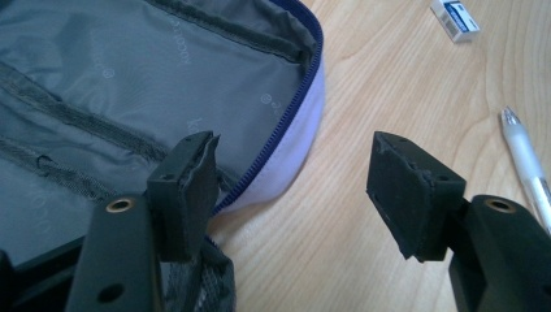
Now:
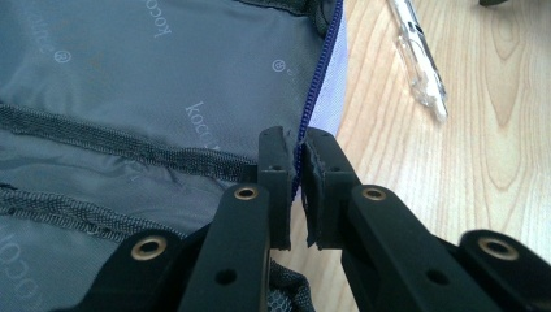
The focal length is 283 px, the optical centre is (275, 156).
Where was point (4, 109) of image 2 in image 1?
moved
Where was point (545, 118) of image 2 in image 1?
out of view
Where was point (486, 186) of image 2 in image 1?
out of view
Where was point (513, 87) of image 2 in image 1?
out of view
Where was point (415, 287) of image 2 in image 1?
on the gripper
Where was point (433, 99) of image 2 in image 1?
out of view
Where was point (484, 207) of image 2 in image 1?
out of view
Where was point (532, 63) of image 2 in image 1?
out of view
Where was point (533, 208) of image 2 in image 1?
out of view
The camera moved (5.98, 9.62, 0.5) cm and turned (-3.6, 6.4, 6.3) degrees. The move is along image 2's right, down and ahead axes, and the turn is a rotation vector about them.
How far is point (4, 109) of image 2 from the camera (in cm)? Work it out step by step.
Match in image 1: it moved, so can't triangulate
Estimated depth ≈ 9.9 cm
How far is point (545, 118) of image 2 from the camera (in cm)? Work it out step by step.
Match in image 1: out of view, so can't triangulate
Estimated depth ≈ 17.7 cm
